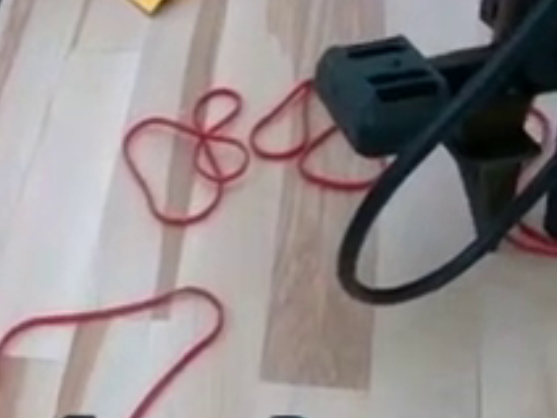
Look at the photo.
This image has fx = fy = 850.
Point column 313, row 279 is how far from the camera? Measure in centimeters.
It's roughly 40.1cm from the lens.
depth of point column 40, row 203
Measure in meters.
Point column 40, row 203 sits about 0.432m away.
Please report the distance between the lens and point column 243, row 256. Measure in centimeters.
Point column 243, row 256 sits about 40.9cm away.
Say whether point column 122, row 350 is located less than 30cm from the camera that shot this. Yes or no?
No
